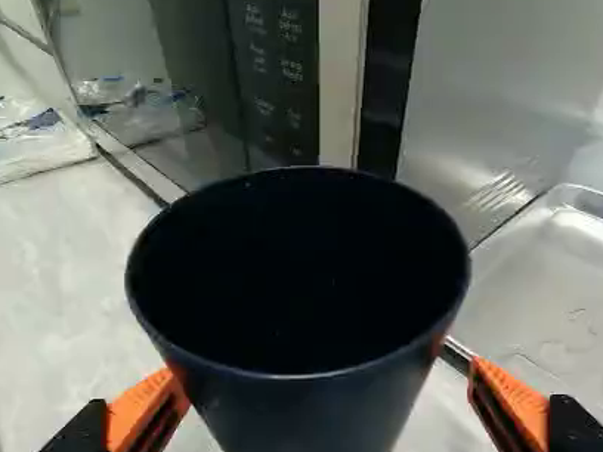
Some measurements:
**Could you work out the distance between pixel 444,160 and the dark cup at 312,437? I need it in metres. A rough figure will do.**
0.17

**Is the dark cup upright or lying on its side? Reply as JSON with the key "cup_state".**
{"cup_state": "upright"}

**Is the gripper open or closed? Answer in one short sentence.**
The gripper is open, with its fingers spread apart on either side of the cup.

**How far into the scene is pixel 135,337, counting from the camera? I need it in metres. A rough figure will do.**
0.27

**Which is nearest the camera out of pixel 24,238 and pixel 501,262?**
pixel 501,262

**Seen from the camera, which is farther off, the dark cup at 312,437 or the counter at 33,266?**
counter

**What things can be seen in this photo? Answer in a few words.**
Dark cup, orange and black gripper fingers, microwave-like appliance, light counter, clear plastic bags, metal tray

